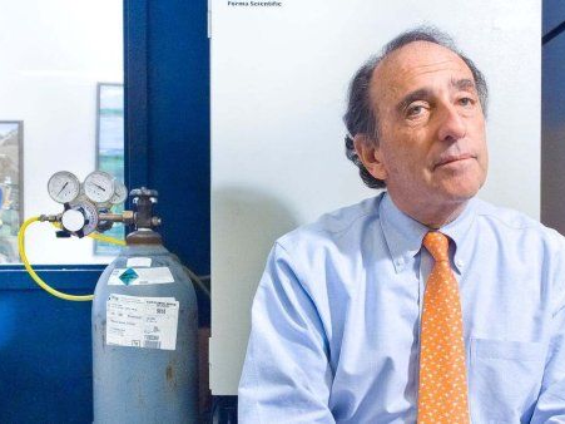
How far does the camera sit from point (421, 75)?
1.04 m

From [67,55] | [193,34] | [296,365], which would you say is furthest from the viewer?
[67,55]

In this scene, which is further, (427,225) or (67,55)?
(67,55)

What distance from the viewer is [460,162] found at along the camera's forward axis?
99cm

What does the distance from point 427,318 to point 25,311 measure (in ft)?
4.17

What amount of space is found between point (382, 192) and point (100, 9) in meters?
1.29

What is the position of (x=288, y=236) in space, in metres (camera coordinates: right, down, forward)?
(0.01, 0.05, 1.11)

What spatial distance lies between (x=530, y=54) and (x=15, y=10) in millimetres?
1742

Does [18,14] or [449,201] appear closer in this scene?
[449,201]

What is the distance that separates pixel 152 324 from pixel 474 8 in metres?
1.01

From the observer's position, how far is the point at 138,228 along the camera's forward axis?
142 cm

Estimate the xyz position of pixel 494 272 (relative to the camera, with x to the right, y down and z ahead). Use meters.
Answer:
(0.40, 0.11, 1.06)

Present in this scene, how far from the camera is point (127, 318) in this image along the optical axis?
1.30 m

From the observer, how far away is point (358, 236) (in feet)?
3.62

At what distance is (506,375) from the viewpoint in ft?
3.27

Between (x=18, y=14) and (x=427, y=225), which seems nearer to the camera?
(x=427, y=225)

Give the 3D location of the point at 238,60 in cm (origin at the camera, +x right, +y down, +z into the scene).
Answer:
(-10, -33, 124)

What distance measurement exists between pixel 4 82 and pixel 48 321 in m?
0.90

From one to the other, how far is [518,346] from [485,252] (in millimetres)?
181

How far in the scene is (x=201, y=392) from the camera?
152 cm

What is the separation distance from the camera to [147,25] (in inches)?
67.5

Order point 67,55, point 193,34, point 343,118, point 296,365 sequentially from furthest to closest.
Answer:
1. point 67,55
2. point 193,34
3. point 343,118
4. point 296,365

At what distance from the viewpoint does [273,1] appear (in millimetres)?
1238
